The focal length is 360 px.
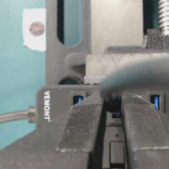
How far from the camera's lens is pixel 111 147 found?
0.629 ft

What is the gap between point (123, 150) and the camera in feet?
0.626

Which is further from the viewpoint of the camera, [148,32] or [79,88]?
[148,32]

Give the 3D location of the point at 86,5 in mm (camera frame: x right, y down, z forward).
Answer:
(2, -54, 245)

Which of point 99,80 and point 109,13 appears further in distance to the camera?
point 109,13

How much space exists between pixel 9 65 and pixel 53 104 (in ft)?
0.259

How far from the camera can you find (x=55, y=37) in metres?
0.249

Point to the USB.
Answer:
[115, 105]

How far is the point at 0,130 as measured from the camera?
0.837ft

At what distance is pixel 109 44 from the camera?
0.224m

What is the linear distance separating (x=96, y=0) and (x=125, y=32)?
0.091 ft

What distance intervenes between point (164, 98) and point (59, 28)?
0.100m

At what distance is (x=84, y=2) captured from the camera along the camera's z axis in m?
0.248

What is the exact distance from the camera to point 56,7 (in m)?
0.253

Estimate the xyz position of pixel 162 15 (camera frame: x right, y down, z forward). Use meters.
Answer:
(0.047, -0.041, 0.209)

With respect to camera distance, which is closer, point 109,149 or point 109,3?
point 109,149

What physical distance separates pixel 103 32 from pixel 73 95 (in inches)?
2.09

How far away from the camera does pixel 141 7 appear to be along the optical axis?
224 millimetres
